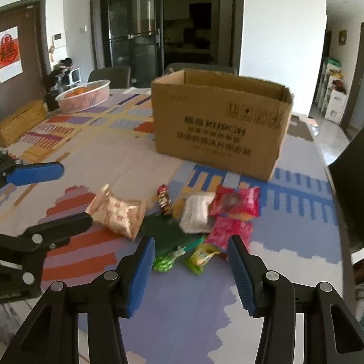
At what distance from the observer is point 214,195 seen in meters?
0.27

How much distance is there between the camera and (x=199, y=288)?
7.52 inches

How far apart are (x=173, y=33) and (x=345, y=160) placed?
371.4 cm

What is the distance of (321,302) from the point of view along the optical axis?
50mm

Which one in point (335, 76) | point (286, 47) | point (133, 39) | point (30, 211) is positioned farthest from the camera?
point (335, 76)

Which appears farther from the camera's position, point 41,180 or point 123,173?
point 123,173

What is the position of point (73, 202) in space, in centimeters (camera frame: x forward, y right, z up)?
(29.3, -19.1, -3.4)

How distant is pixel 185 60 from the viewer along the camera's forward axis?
303.9cm

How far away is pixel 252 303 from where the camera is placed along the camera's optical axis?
64 mm

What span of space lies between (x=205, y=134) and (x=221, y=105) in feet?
0.20

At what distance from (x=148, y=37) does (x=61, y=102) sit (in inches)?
51.43

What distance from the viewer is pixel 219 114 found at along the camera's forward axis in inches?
10.72

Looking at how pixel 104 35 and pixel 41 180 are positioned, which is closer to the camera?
pixel 41 180

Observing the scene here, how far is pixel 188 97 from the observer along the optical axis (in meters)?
0.28

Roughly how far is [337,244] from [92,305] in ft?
1.04

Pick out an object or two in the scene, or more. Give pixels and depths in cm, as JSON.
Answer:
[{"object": "green sweets", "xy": [165, 261], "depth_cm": 19.6}]

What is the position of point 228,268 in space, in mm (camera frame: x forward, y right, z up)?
(207, 55, -104)

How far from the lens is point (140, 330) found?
0.498 ft
